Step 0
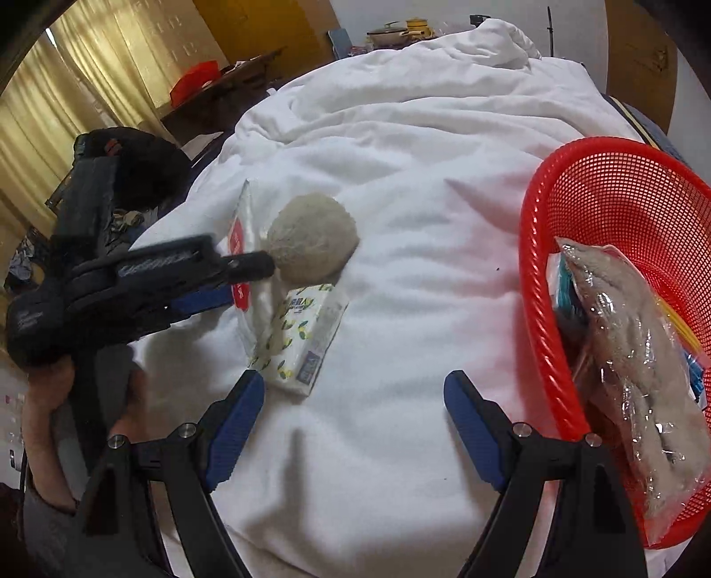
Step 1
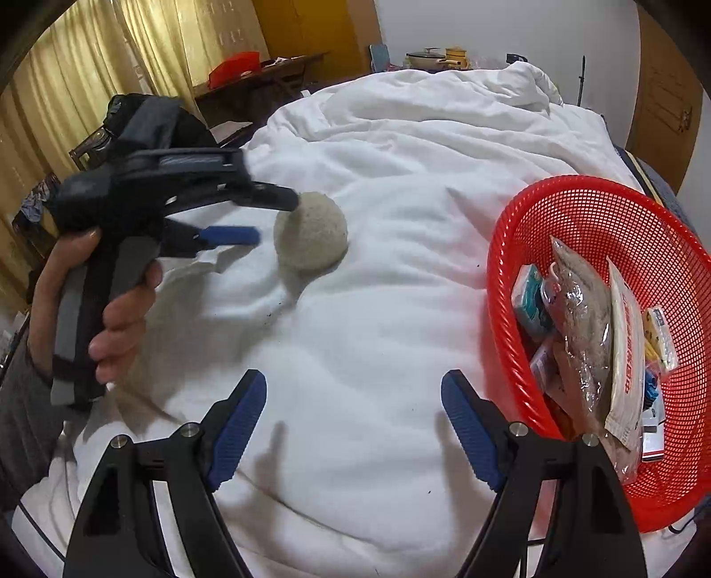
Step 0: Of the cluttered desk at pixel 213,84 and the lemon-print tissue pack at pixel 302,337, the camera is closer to the lemon-print tissue pack.
